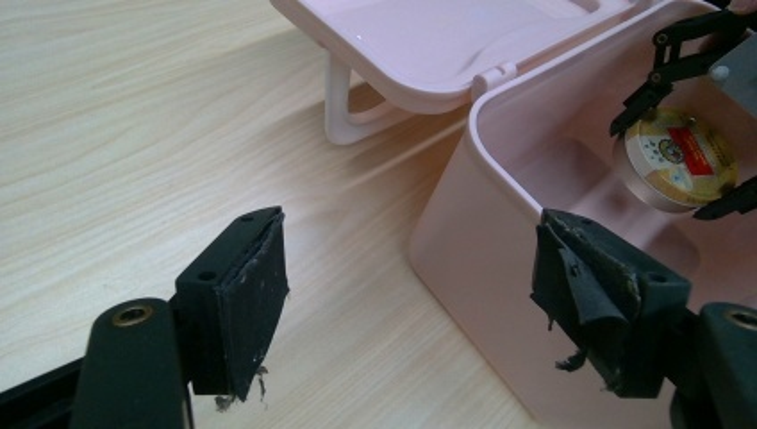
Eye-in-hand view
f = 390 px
**is the round tin at (673, 156) down or up from the lid at (418, 45) in the frame
a: up
b: down**
b

**Is the round tin at (673, 156) too wide for a 4 centimeters grip?
a: Yes
b: No**
a

**right or left: where does the lid at (418, 45) have to go to get to the round tin at (673, 156)?
a: left
b: right**
b

